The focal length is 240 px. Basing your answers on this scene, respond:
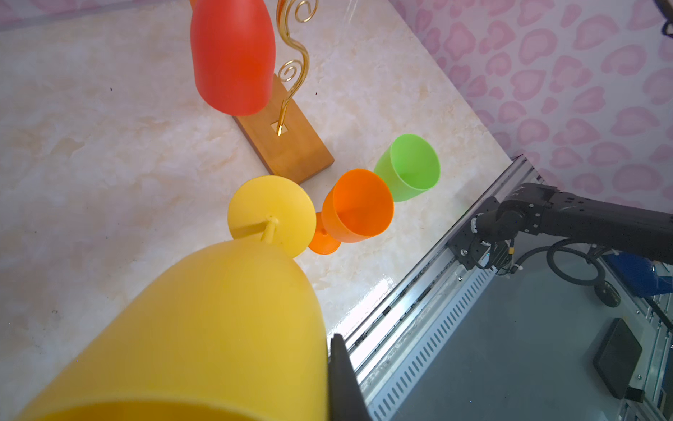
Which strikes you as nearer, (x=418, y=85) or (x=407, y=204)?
(x=407, y=204)

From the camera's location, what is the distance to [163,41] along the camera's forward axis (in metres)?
0.450

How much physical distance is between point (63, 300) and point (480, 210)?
0.762m

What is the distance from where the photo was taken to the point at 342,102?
21.83 inches

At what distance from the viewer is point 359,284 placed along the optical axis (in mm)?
440

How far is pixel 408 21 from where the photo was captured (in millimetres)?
781

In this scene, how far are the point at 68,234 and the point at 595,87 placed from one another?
1.021m

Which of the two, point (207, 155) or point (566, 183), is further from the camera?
point (566, 183)

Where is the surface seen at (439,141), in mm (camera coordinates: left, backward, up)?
(-259, -622, 163)

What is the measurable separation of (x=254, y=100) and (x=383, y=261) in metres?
0.345

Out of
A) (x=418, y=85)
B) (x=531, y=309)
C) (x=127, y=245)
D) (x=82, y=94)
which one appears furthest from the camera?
(x=418, y=85)

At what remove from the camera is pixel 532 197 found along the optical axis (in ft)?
1.428

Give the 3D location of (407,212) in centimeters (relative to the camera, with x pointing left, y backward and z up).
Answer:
(-14.9, -52.3, -0.4)

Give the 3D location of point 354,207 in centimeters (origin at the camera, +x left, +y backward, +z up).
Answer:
(-2.5, -36.7, 0.3)

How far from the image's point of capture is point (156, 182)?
376 mm

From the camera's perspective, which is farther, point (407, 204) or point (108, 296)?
point (407, 204)

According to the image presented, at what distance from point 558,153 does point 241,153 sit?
79.5 cm

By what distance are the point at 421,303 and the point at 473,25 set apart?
0.694m

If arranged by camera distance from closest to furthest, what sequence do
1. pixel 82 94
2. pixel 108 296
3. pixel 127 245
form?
pixel 108 296, pixel 127 245, pixel 82 94

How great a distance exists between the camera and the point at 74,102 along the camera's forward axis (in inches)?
14.52

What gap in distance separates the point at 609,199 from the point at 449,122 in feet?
1.402

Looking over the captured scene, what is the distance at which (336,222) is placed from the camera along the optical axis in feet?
0.940

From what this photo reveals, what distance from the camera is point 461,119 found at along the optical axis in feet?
2.217
